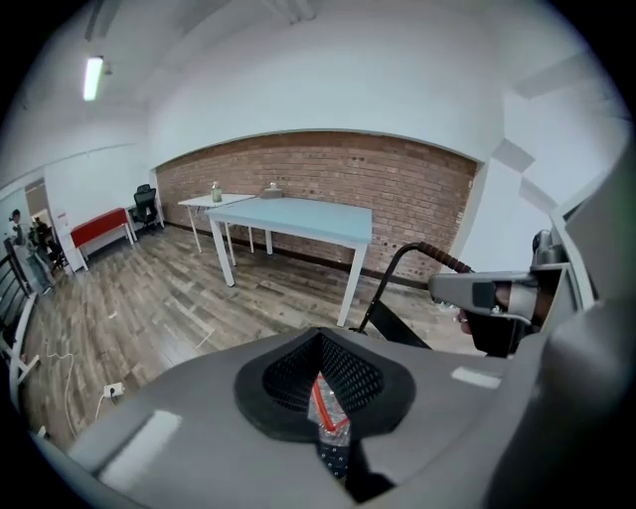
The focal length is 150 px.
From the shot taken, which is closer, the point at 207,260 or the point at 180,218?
the point at 207,260

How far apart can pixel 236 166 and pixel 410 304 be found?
245.9 cm

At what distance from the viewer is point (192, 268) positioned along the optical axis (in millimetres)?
1436

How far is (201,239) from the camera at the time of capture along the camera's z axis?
2.07 meters

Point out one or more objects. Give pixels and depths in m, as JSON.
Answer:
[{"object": "jug", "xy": [217, 194], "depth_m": 1.187}]

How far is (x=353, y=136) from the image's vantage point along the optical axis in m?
1.07

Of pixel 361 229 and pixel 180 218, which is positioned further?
pixel 180 218

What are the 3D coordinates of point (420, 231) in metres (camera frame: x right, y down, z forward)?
(0.975, -0.224, 1.231)

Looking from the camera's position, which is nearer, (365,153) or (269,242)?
(365,153)

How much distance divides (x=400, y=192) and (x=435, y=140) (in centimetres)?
51.8

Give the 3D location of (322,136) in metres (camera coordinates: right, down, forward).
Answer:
(0.046, -1.072, 1.140)

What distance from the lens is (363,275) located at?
162.1 centimetres

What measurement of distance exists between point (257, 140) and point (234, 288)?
1557mm

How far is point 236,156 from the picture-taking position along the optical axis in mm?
1458

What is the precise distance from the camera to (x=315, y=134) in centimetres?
114.7

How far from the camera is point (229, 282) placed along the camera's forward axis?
4.187 ft

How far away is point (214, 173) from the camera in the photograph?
165.1 centimetres

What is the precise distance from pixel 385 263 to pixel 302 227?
111.0 centimetres
